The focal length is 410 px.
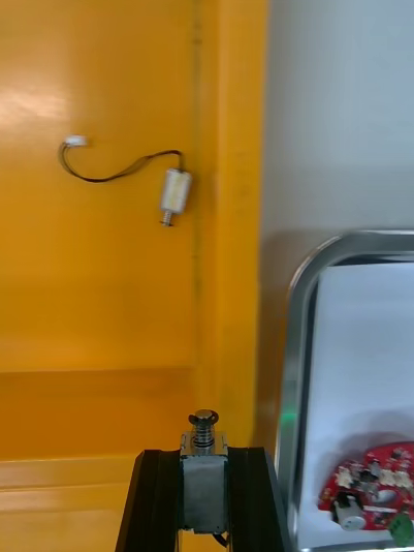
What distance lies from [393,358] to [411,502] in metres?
0.111

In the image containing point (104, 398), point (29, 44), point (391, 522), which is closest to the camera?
point (29, 44)

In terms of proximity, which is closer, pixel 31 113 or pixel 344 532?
pixel 31 113

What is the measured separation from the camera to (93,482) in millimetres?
182

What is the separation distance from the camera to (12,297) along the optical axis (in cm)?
22.1

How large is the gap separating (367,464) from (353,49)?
0.239m

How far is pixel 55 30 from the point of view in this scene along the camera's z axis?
0.184m

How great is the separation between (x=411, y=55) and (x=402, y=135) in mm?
38

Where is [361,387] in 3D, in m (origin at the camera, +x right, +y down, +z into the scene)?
(0.096, 0.069, 0.252)

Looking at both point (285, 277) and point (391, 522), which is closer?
point (285, 277)

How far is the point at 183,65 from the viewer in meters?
0.192

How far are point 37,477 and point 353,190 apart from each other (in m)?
0.208

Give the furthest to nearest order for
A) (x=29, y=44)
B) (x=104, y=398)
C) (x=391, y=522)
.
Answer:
(x=391, y=522) > (x=104, y=398) > (x=29, y=44)

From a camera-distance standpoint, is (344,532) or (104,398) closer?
(104,398)

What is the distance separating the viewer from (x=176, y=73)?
0.632 feet

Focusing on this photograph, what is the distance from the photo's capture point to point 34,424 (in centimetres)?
19.8

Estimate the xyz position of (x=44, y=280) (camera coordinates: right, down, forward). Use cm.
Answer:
(-8.7, 0.3, 21.9)

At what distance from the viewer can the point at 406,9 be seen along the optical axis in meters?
0.192

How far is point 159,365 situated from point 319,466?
12.9 cm

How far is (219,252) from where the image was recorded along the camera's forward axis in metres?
0.153

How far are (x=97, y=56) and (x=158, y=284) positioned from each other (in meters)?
0.116

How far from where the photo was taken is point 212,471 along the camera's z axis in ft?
0.311

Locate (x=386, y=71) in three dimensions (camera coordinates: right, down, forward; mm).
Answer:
(90, -102, 200)
